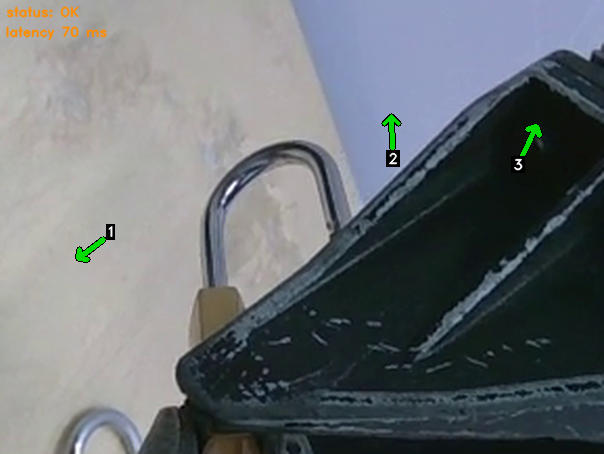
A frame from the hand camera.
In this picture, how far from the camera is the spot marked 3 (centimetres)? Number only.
14.7
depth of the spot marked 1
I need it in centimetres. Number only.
35.8
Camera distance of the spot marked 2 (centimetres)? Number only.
61.9
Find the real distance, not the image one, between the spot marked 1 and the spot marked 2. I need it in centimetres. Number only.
32.1
